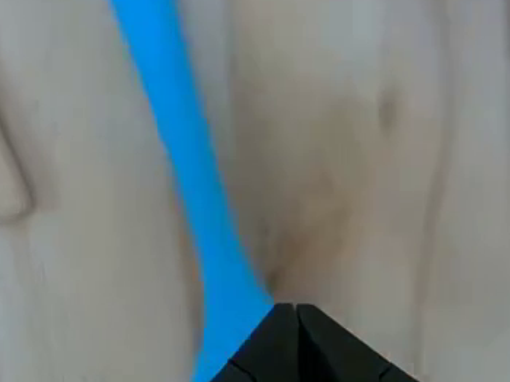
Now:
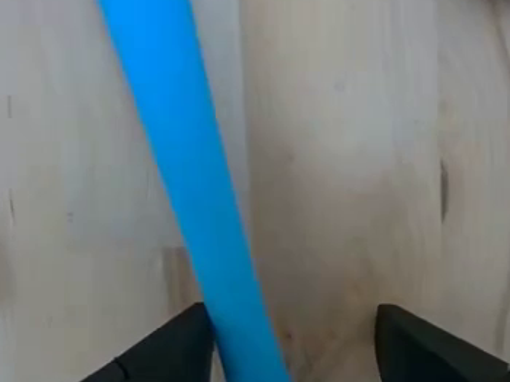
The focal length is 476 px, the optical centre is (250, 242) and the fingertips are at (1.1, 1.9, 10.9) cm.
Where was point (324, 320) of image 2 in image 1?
[290, 217]
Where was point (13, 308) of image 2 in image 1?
[60, 209]
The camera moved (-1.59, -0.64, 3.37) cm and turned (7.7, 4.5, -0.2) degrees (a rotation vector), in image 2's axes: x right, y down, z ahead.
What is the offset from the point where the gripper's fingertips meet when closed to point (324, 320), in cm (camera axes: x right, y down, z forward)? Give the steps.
Same point in image 1: (290, 217)
Lens distortion: small
Corrected for the turn = (290, 217) rotated by (-7.7, -4.5, 0.2) degrees = (252, 281)
Shift in x = 252 − 324 = -72 px
Pixels from centre = 252 − 250 = 2 px
Depth = (focal length × move right − pixels from centre × move ahead) ÷ shift = (476 × (-1.59) − 2 × 3.37) ÷ (-72) = (-756.84 − 6.74) ÷ (-72) = -763.58 ÷ (-72) = 10.6 cm
Right of the camera = (x − centre x) × depth ÷ focal length = (324 − 250) × 10.6 ÷ 476 = 1.6 cm
Down from the camera = (y − centre y) × depth ÷ focal length = (320 − 242) × 10.6 ÷ 476 = 1.7 cm
Offset = (right, down, depth) − fingertips = (1.6, 1.7, 10.6) − (1.1, 1.9, 10.9) = (0.5, -0.2, -0.3) cm
Would closing now pinch that exact spot? yes
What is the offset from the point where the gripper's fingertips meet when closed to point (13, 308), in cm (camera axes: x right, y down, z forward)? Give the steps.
Same point in image 1: (60, 209)
Lens distortion: small
Corrected for the turn = (60, 209) rotated by (-7.7, -4.5, 0.2) degrees = (15, 272)
Shift in y = 272 − 308 = -36 px
Pixels from centre = 272 − 242 = 30 px
Depth = (focal length × move down − pixels from centre × move ahead) ÷ shift = (476 × (-0.64) − 30 × 3.37) ÷ (-36) = (-304.64 − 101.1) ÷ (-36) = -405.74 ÷ (-36) = 11.3 cm
Right of the camera = (x − centre x) × depth ÷ focal length = (13 − 250) × 11.3 ÷ 476 = -5.6 cm
Down from the camera = (y − centre y) × depth ÷ focal length = (308 − 242) × 11.3 ÷ 476 = 1.6 cm
Offset = (right, down, depth) − fingertips = (-5.6, 1.6, 11.3) − (1.1, 1.9, 10.9) = (-6.7, -0.3, 0.4) cm
Would closing now pinch that exact spot? no
